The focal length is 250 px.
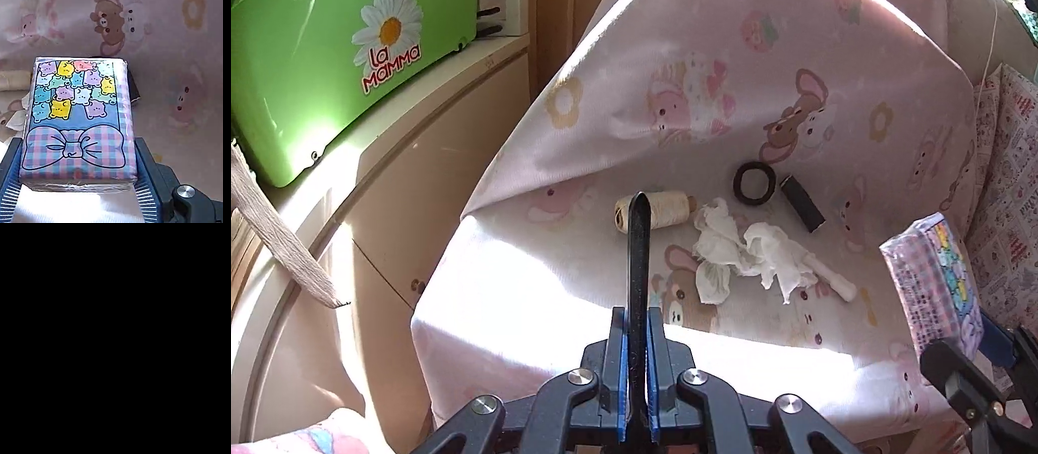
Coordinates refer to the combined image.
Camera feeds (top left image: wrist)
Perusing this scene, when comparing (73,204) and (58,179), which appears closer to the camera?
(58,179)

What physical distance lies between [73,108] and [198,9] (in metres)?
0.180

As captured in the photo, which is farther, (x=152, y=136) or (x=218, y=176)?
(x=152, y=136)

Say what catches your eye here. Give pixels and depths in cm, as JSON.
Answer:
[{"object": "tissue pack", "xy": [79, 120], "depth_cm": 11.2}]

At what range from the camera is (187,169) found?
21.3 cm

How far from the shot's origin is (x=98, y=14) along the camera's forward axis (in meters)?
0.246

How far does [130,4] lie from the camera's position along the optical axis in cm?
23.7

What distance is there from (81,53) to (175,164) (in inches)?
6.80

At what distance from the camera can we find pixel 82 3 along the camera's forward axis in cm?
24.5

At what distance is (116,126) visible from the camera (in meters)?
0.112

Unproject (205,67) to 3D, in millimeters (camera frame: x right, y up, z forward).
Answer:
(104, 45, 258)

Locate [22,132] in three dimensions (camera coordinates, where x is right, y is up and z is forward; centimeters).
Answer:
(-8.9, -2.3, 23.8)

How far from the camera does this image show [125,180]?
0.100 m

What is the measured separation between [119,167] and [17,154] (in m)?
0.043

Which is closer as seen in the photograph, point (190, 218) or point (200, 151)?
point (190, 218)

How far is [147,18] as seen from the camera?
25.1cm

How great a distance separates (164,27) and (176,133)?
0.110 metres

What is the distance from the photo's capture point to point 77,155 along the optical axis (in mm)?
104
